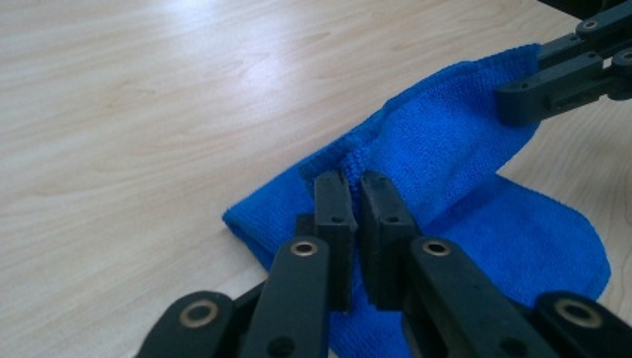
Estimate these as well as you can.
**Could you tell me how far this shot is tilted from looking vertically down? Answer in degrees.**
38

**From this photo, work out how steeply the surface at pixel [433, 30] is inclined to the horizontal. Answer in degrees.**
0

